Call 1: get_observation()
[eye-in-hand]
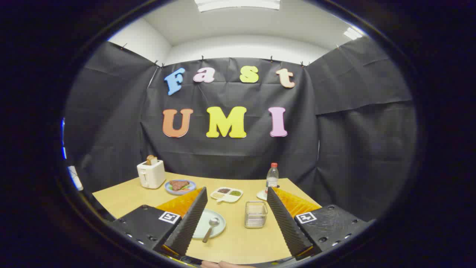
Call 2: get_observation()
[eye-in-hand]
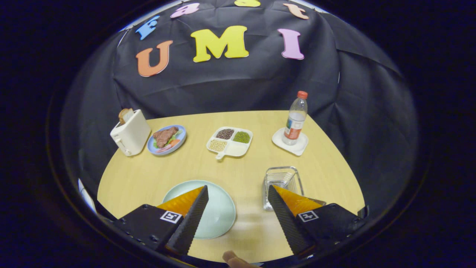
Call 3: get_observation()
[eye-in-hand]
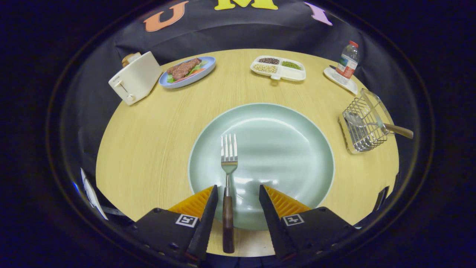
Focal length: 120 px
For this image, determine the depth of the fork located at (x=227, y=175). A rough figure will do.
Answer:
15 cm
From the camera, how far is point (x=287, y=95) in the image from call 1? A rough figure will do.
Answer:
104 cm
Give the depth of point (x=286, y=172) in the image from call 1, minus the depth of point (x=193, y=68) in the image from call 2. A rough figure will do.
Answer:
42 cm
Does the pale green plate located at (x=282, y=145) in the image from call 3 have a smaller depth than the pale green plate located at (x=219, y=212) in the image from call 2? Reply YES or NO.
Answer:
YES
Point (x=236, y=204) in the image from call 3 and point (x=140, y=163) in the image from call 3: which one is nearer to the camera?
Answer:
Point (x=236, y=204) in the image from call 3
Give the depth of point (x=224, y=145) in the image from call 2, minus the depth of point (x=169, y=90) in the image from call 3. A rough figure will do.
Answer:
14 cm
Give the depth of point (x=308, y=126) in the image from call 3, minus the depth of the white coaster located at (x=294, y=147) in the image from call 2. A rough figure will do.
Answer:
-26 cm
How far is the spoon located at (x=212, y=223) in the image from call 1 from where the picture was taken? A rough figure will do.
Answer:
30 cm
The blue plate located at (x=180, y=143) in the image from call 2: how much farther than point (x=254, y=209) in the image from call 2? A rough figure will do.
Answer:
19 cm
